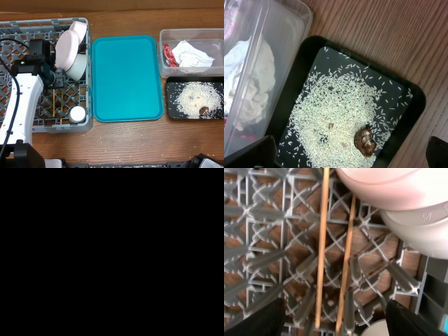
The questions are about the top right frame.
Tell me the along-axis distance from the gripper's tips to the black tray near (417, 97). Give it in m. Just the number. 0.129
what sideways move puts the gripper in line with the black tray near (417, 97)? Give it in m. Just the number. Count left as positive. -0.096
